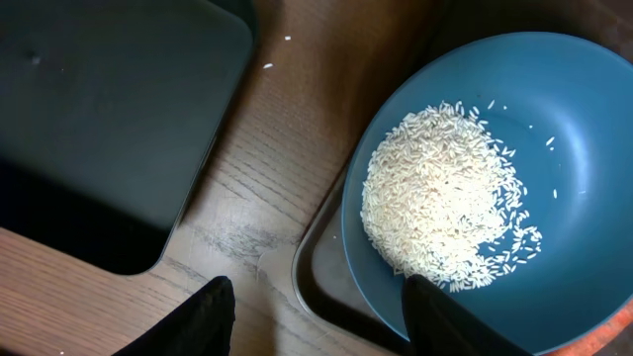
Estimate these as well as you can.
| left-right and up-down from the gripper axis to the dark-blue bowl at column 548, row 74 | right by 0.141 meters; up by 0.044 meters |
| the rice at column 440, row 177 L/R of the fingertips | right |
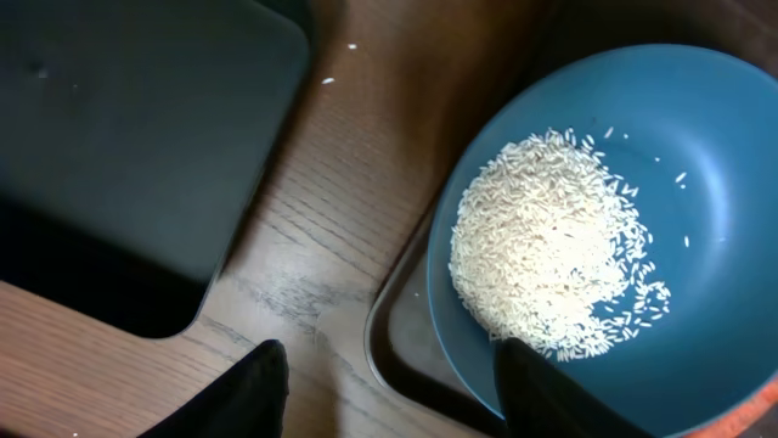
| left-right and up-down from the gripper axis to the dark-blue bowl at column 678, row 96 | right by 0.145 meters; up by 0.041 meters |
| the rice at column 547, row 229 L/R of the fingertips | right |
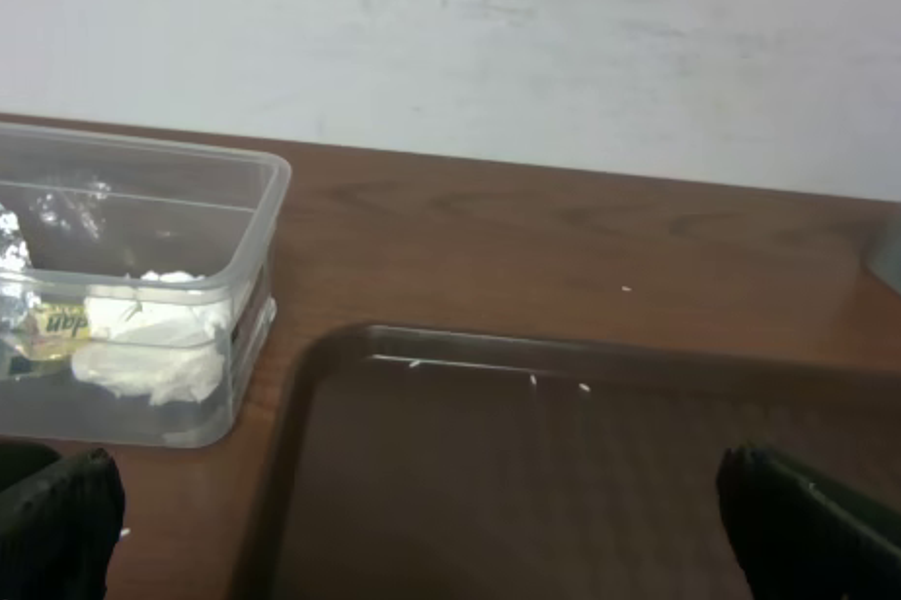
| the brown serving tray at column 494, row 464 L/R of the fingertips | right |
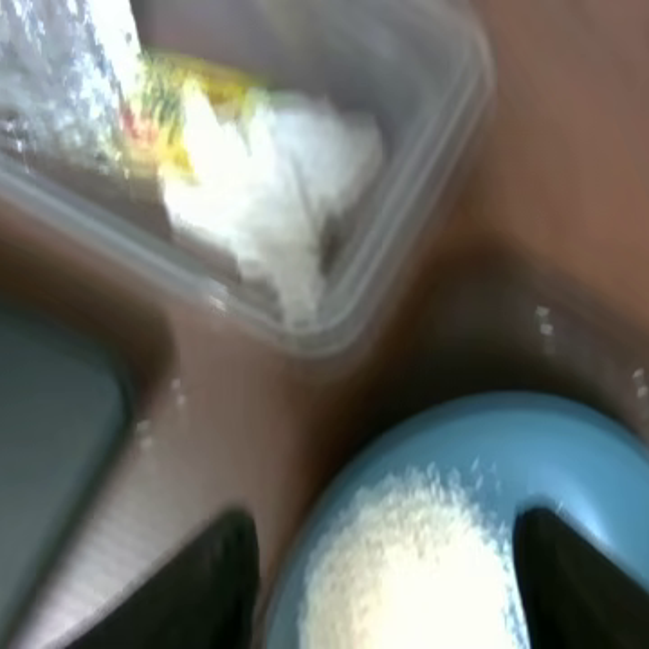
| the rice at column 411, row 586 L/R of the fingertips | right |
